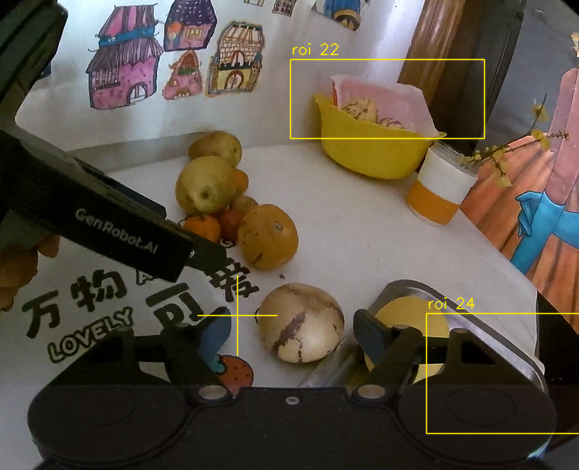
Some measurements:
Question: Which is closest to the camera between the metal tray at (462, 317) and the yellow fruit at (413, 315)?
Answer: yellow fruit

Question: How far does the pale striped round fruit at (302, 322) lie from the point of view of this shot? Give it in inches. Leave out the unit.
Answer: 5

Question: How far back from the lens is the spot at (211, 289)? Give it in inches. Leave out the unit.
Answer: 7

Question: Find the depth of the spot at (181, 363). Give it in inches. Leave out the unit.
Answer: 3

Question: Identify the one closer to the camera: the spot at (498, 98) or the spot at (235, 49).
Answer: spot at (235, 49)

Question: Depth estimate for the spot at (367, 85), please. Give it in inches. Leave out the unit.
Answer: 14

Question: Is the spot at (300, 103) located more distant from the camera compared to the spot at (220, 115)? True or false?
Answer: true

